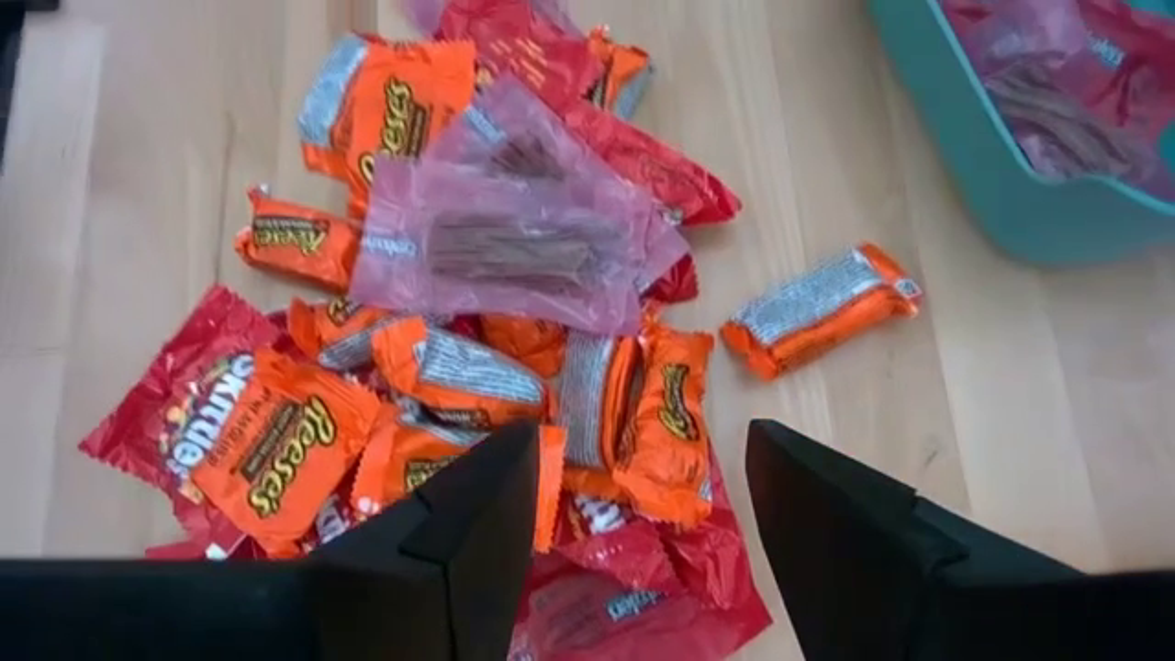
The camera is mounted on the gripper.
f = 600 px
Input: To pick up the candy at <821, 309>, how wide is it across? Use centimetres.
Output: 3.1
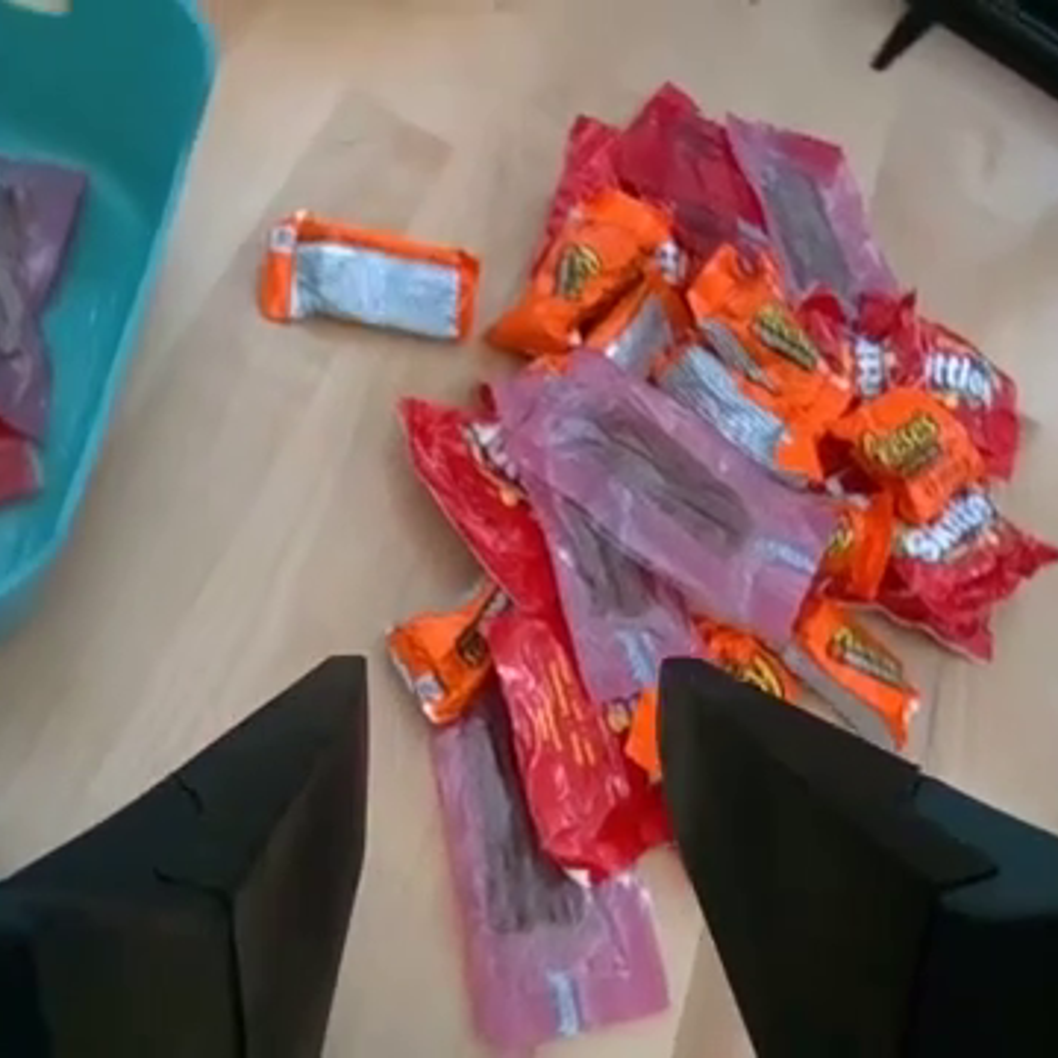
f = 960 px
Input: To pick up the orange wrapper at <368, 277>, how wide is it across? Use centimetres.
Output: 3.1
